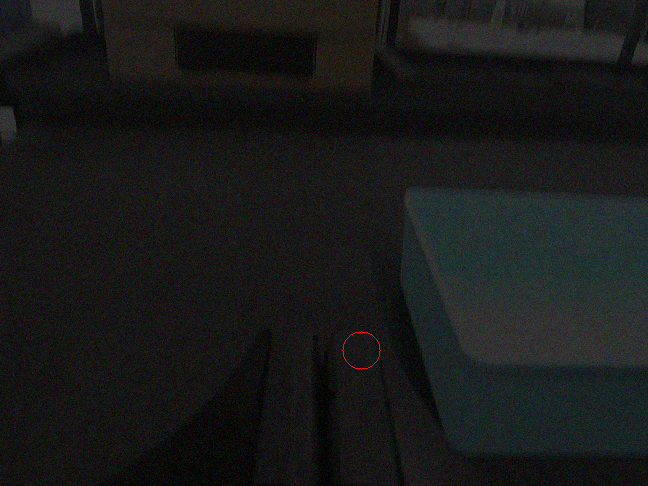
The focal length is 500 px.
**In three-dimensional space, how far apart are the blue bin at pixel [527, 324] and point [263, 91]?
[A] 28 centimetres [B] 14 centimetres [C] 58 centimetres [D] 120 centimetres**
[C]

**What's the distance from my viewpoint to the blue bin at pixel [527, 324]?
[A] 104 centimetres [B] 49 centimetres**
[B]

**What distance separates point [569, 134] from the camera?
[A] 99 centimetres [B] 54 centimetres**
[A]

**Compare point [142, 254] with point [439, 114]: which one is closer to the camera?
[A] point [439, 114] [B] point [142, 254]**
[B]

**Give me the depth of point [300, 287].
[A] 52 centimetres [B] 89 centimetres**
[A]

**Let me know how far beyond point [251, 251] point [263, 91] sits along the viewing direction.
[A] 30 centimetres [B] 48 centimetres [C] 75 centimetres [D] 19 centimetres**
[A]

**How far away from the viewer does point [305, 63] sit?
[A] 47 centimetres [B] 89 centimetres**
[B]

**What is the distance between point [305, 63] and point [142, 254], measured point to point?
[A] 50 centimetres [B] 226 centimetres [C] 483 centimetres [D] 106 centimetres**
[A]

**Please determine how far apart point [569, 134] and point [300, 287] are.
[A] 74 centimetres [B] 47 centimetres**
[A]

